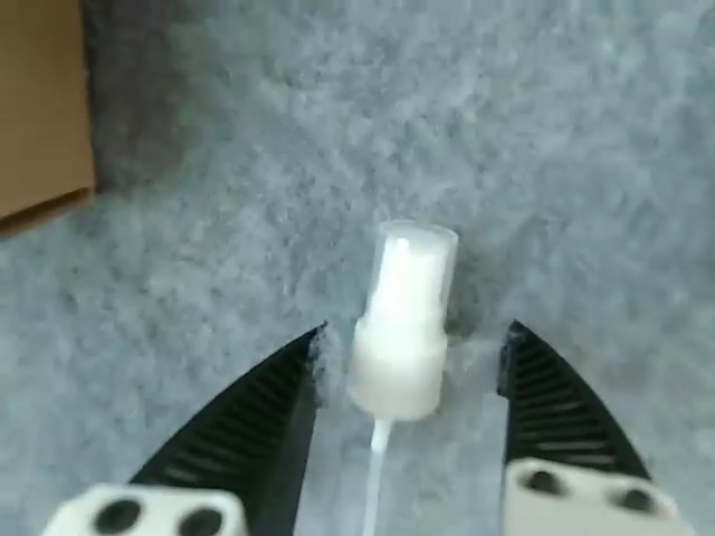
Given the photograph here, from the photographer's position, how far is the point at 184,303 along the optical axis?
0.139 metres

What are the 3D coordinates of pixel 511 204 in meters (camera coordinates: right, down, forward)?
(0.036, -0.015, 0.119)

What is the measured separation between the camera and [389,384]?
11.7cm

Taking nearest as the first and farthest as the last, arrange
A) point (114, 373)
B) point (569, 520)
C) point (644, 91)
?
point (569, 520) → point (644, 91) → point (114, 373)

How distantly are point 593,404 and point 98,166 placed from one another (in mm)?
125

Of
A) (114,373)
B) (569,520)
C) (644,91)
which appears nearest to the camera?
(569,520)

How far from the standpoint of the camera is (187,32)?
0.372 feet

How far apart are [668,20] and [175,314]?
0.135 m

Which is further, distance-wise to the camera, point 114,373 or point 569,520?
point 114,373

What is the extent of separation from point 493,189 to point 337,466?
0.094 meters

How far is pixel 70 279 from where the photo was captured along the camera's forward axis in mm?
139

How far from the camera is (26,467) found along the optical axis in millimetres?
168

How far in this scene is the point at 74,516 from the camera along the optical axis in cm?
7.2

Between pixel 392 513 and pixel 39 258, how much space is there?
12.7cm

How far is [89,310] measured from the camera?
0.468 feet

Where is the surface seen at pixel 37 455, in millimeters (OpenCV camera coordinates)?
(-105, 62, 165)

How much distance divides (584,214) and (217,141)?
0.291ft

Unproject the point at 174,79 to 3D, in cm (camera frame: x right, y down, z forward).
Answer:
(-4.2, -4.4, 11.8)

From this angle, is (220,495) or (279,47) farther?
(279,47)

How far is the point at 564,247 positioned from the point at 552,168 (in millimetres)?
20

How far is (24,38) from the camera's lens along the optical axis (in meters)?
0.092

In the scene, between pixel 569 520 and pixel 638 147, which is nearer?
pixel 569 520

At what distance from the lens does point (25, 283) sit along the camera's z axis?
14.1cm
